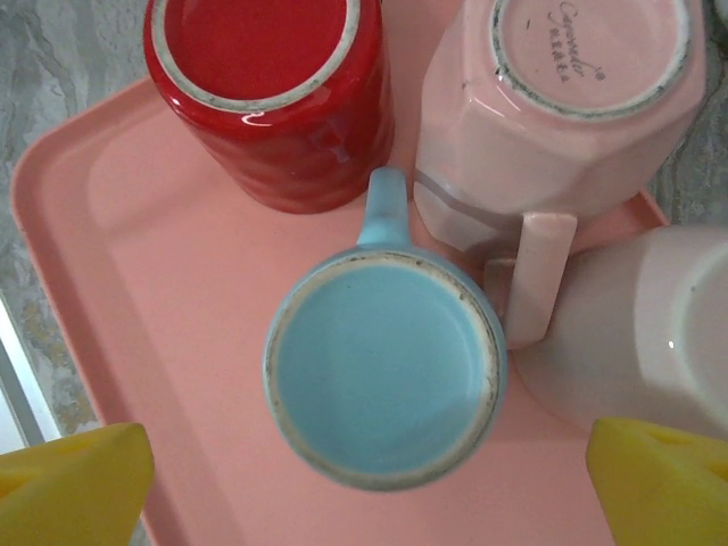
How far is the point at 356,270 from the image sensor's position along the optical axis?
0.364 ft

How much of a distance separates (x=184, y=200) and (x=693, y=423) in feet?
0.726

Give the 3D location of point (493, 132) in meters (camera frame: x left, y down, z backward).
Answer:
(-0.032, -0.036, -0.112)

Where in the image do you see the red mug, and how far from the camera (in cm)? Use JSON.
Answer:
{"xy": [267, 91], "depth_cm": 14.1}

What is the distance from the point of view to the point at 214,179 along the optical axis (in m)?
0.226

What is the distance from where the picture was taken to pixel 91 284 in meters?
0.223

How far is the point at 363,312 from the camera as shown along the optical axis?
0.110m

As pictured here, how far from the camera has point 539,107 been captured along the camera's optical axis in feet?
0.346

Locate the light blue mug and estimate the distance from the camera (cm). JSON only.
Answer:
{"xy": [385, 374], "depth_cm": 10.8}

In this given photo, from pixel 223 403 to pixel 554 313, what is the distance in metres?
0.152

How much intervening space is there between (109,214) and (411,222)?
155 mm

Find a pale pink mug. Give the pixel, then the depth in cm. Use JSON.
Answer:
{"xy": [643, 342], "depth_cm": 11.1}

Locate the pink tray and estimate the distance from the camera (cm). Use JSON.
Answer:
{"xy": [171, 342], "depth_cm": 21.6}

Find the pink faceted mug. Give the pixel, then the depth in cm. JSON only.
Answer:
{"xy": [569, 101], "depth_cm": 10.5}

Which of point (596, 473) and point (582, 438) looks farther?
point (582, 438)

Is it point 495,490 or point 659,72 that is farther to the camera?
point 495,490

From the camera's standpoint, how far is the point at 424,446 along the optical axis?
104mm

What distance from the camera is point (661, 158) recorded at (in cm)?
11.7

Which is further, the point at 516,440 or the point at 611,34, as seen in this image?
the point at 516,440

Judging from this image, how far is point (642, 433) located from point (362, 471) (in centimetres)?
5.9

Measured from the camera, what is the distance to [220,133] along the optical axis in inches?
5.77

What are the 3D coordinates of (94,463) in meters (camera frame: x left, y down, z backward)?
(0.047, 0.033, -0.076)
